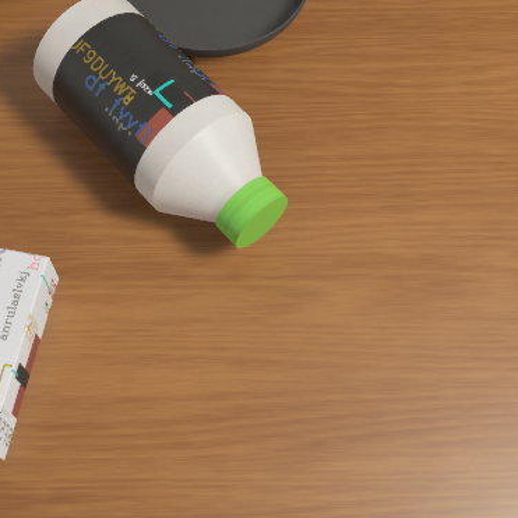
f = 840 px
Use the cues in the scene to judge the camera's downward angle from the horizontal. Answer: 67°
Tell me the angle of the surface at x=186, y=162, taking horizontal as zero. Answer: 43°
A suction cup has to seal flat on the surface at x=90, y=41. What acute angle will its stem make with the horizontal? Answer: 76°
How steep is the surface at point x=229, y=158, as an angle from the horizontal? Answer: 34°
